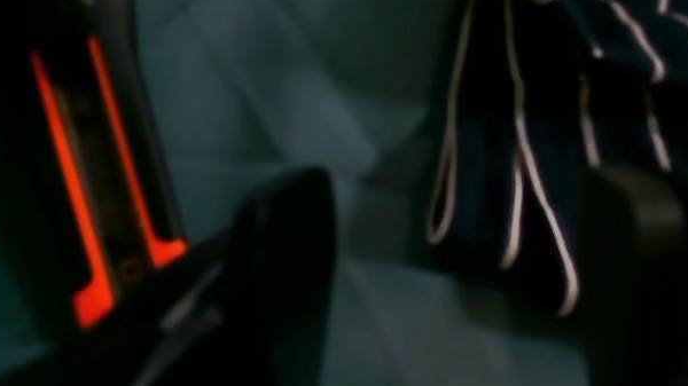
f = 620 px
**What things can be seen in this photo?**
Striped dark cloth, black and orange object, greenish-grey surface, dark gripper fingers

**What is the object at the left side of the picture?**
It is a black object with bright orange-red edges, but exactly what it is isn't clear.

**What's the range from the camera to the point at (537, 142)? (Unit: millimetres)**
about 213 millimetres

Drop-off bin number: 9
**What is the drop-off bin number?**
9

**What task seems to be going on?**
Possibly handling a striped cloth

